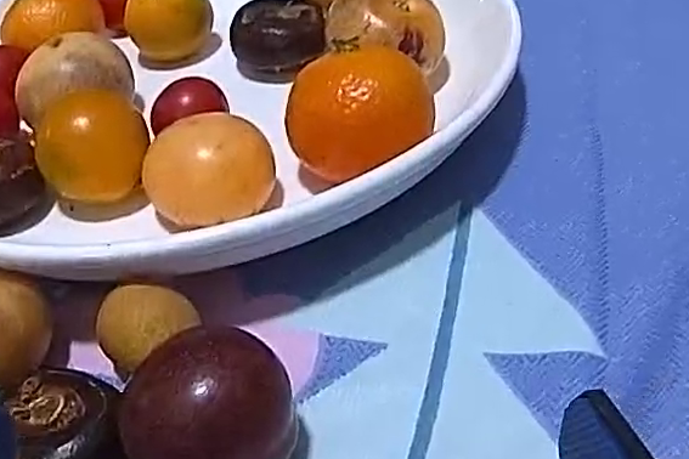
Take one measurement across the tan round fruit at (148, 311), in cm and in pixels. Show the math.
Actual size ≈ 2.5 cm
Endpoints: (100, 348), (176, 291)
Size in pixels = √((176 - 100)² + (348 - 291)²) = 95 px
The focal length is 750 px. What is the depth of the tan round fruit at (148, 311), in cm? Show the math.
Distance = focal length × actual size / size in pixels = 750 × 2.5 / 95 = 19.7 cm
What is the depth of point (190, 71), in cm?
31.3
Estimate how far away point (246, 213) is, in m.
0.22
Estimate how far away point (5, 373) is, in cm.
17.9
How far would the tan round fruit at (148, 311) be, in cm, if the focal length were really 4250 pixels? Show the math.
Distance = focal length × actual size / size in pixels = 4250 × 2.5 / 95 = 111.8 cm
